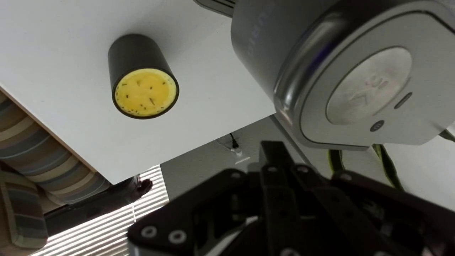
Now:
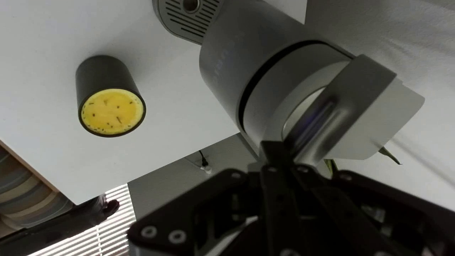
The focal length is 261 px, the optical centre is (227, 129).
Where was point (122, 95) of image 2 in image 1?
[155, 75]
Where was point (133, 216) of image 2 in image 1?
[165, 195]
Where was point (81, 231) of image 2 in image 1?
[118, 207]
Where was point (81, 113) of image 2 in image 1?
[114, 94]
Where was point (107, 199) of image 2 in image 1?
[141, 178]
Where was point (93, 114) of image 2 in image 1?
[126, 96]
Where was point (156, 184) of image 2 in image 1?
[187, 165]
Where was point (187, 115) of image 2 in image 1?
[219, 96]
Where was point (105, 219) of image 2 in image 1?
[139, 198]
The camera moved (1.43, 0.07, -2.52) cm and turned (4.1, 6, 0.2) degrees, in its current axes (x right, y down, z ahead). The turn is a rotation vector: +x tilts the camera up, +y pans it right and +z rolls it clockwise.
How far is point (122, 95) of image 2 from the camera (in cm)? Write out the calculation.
Same point in image 1: (155, 75)
Lens distortion: small
With the camera's turn undone = (155, 75) rotated by (-4.1, -6, -0.2) degrees = (126, 93)
Parallax in x = 126 − 122 = 4 px, too small to triangulate
Depth ≈ 37.4 cm
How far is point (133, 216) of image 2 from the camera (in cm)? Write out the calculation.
Same point in image 1: (165, 195)
Lens distortion: small
With the camera's turn undone = (165, 195) rotated by (-4.1, -6, -0.2) degrees = (134, 218)
Parallax in y = 218 − 216 = 2 px, too small to triangulate
Depth ≈ 108.8 cm
